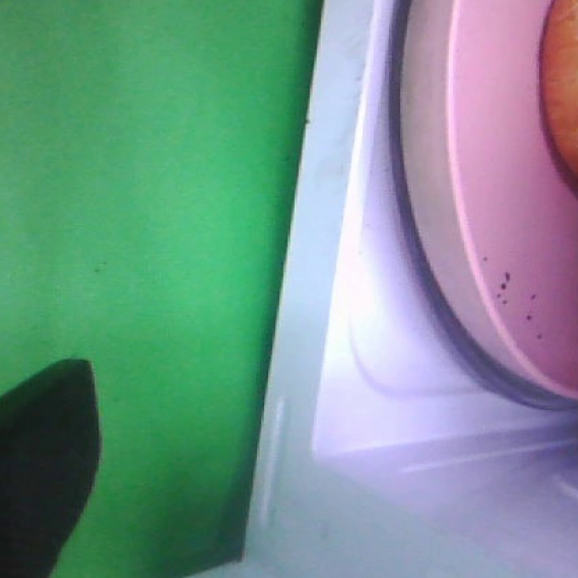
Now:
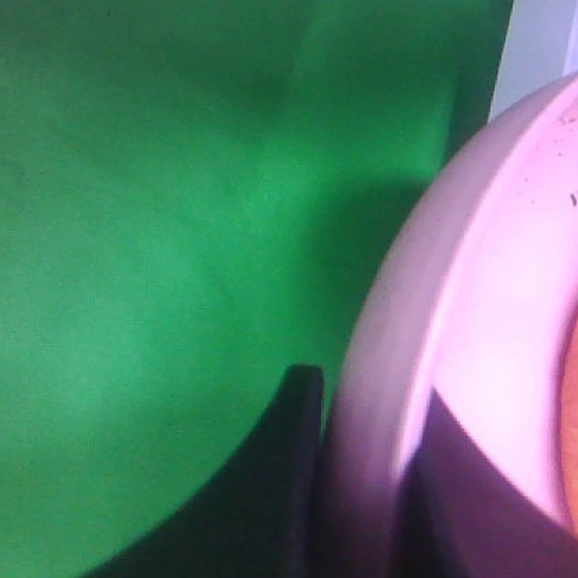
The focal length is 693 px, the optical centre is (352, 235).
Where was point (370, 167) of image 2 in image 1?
out of view
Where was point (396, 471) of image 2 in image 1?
moved
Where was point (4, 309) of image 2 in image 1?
out of view
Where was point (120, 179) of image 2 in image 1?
out of view
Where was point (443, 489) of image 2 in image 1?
on the gripper
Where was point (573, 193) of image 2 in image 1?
out of view
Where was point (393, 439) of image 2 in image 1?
moved
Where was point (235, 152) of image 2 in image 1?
out of view
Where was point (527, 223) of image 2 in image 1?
out of view
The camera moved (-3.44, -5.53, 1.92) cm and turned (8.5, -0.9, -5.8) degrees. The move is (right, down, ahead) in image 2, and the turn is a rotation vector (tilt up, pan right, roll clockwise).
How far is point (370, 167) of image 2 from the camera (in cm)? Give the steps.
Match in image 1: out of view, so can't triangulate
Depth ≈ 23.4 cm
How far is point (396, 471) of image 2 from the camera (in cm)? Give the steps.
Match in image 1: it moved, so can't triangulate
Depth ≈ 8.6 cm
